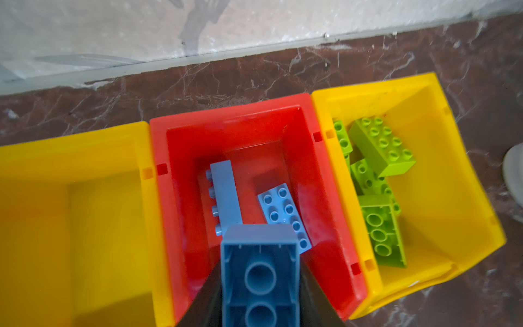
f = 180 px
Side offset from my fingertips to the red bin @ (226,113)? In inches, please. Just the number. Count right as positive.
-1.0
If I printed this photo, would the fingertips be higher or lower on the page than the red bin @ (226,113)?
lower
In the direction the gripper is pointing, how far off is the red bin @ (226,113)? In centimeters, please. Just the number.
7.2
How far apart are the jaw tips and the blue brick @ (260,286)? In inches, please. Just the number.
0.9
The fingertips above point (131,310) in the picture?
yes
